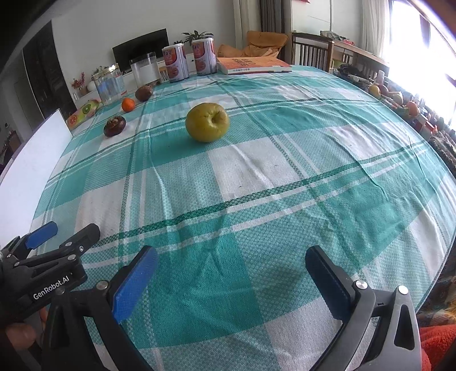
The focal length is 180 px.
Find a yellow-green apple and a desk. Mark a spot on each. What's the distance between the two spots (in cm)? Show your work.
Yellow-green apple: at (207, 122), depth ~ 17.4 cm
Desk: at (256, 177), depth ~ 16.2 cm
Difference in the image plane ~ 7.7 cm
Depth difference = 17.4 - 16.2 = 1.2 cm
Total distance = sqrt(difference in the image plane**2 + depth difference**2) = sqrt(7.7**2 + 1.2**2) = 7.8 cm
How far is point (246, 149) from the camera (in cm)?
18.9
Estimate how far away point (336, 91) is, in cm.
31.7
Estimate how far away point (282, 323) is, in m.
0.086
